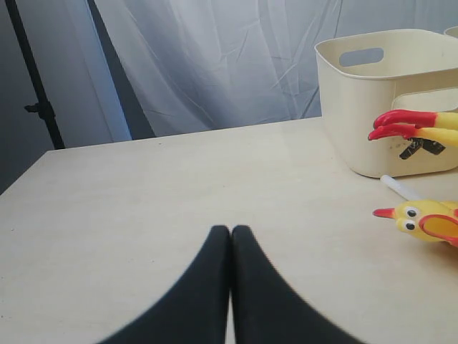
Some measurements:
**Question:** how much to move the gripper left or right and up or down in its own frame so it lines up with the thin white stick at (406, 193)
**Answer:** Right by 216 mm, down by 123 mm

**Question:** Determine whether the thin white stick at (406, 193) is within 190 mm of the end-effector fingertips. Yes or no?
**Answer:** No

